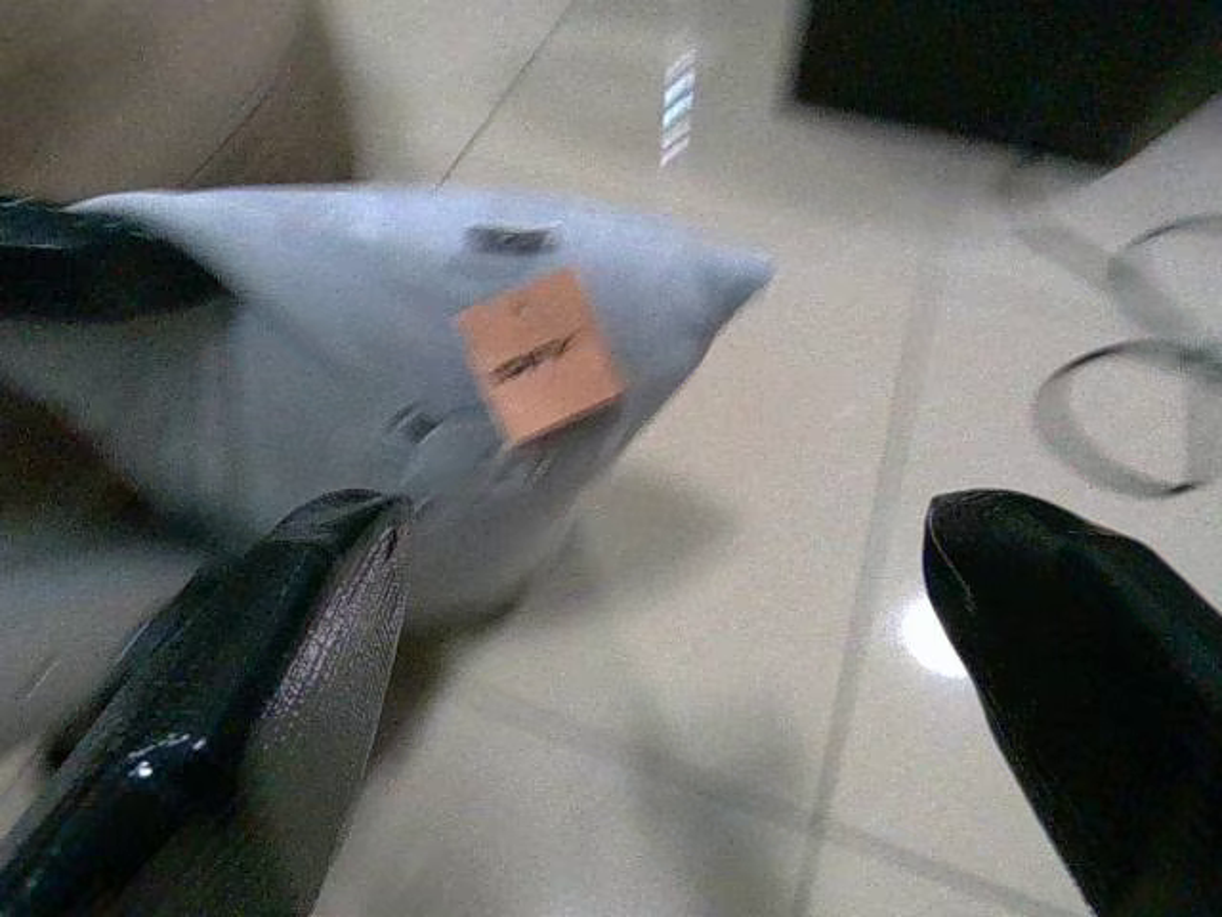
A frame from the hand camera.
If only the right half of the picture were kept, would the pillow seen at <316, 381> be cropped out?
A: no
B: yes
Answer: B
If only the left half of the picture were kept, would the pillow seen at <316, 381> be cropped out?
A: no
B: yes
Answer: A
